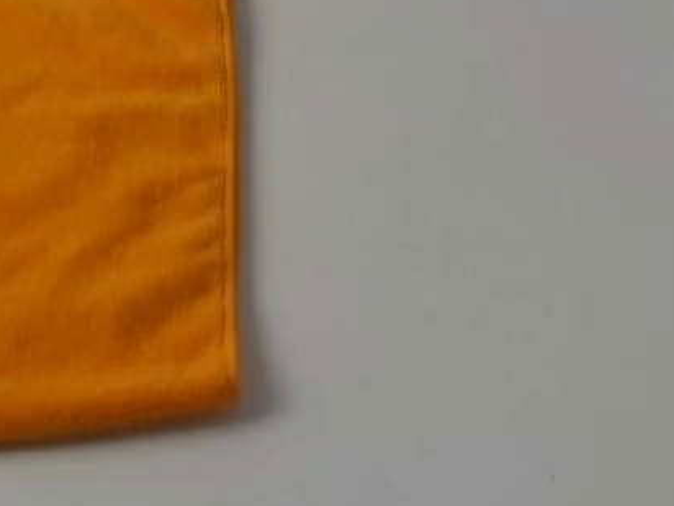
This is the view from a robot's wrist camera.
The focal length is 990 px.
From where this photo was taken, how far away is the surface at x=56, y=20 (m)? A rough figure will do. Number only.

0.55

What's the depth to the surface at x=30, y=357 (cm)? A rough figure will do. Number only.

41

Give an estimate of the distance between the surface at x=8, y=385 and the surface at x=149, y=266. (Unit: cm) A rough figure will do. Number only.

8

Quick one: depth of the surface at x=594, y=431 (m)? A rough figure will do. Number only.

0.40

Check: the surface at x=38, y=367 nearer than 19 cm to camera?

no

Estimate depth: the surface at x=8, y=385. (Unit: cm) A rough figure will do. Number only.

40

